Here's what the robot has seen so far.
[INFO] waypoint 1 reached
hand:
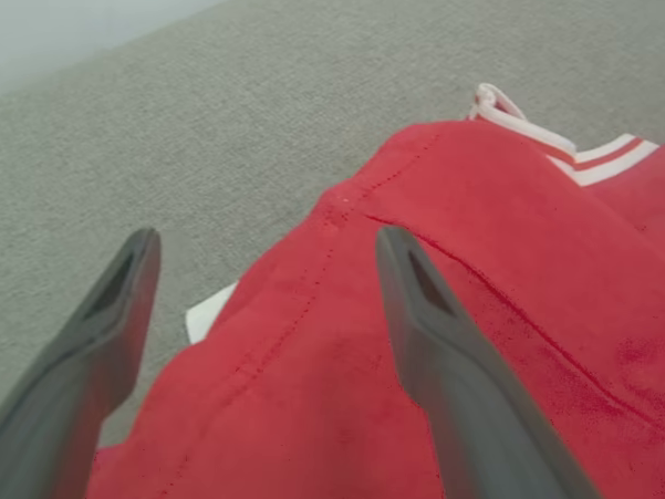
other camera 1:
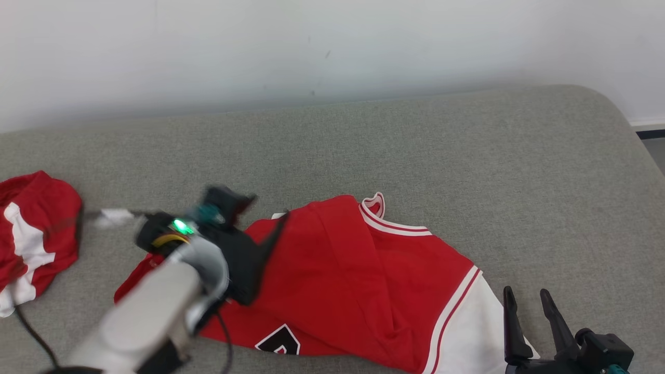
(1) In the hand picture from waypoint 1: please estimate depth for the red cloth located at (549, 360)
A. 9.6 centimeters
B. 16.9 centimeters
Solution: B
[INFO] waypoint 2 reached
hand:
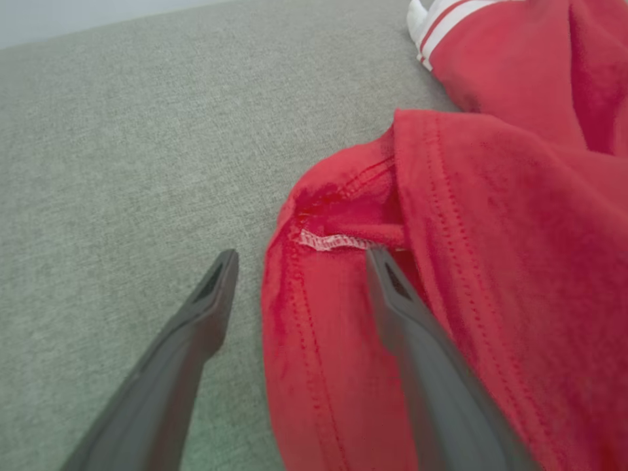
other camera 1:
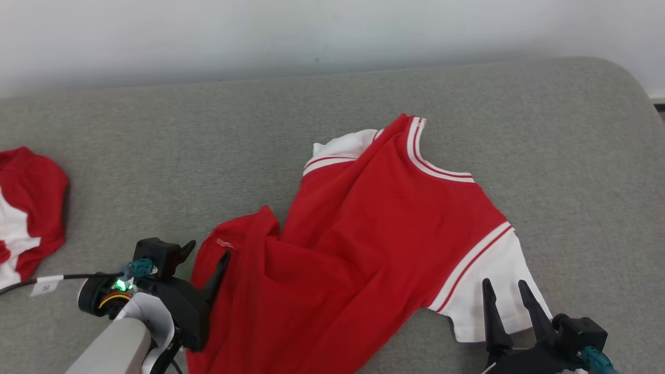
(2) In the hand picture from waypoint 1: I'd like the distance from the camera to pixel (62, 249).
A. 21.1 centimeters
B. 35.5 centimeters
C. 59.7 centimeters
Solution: A
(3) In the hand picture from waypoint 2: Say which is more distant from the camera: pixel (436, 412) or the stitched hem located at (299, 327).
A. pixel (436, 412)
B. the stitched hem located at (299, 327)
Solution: B
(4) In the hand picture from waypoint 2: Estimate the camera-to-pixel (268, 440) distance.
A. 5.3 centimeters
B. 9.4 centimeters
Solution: B
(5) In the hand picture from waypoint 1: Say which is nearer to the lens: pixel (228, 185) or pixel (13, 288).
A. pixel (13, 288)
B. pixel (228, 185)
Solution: A
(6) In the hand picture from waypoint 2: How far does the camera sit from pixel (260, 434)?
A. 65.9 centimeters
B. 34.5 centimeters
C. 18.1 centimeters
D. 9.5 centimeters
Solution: D
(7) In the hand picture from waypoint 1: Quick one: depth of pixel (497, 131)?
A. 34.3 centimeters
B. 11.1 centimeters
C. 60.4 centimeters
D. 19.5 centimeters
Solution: D
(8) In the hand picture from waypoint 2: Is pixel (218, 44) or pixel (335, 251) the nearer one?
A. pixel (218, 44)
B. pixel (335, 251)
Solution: B
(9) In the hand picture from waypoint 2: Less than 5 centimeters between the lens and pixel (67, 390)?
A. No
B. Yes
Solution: A
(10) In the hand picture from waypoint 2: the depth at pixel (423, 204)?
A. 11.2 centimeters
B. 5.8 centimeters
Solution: A
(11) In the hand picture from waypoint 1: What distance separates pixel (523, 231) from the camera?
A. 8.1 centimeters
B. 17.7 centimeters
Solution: B
